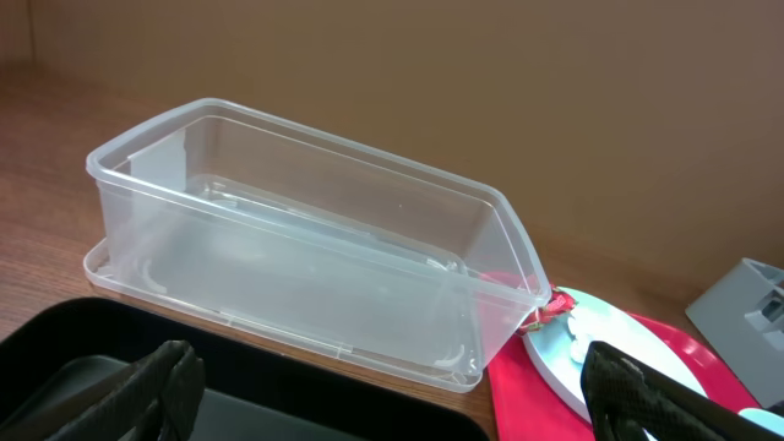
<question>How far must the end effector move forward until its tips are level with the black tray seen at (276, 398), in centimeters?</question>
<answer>10.2cm.</answer>
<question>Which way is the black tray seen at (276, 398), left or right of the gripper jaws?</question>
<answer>Left!</answer>
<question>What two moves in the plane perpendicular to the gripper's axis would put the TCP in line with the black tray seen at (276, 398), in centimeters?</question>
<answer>Left by 7.2cm, then down by 13.5cm.</answer>
